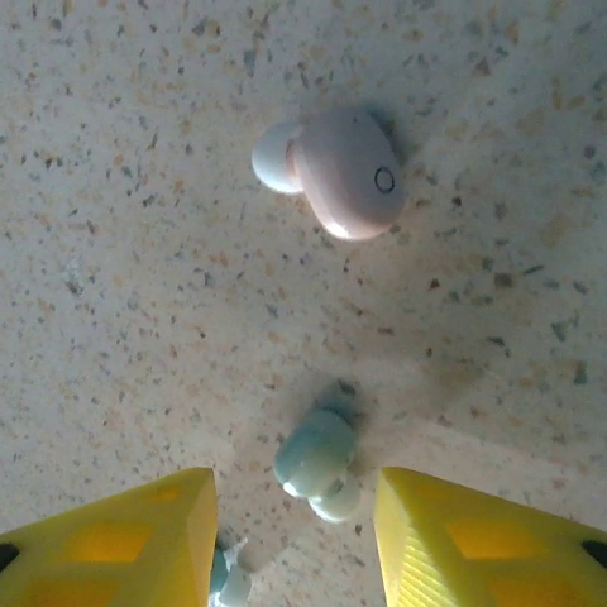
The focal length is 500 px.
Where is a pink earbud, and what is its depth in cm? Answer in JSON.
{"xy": [343, 171], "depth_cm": 7.6}
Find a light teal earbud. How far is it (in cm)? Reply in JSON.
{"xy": [318, 462], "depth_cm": 10.8}
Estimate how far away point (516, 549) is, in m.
0.068
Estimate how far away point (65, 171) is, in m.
0.122
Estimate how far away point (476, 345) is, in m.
0.092
